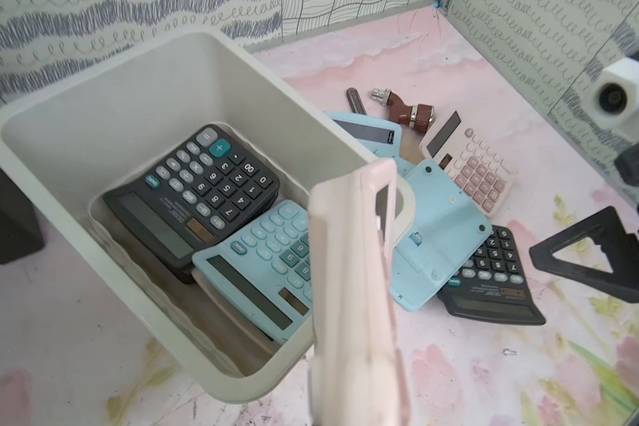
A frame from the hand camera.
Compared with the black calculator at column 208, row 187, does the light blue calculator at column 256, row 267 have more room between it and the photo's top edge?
yes
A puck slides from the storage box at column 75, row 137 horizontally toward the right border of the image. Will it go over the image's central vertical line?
yes
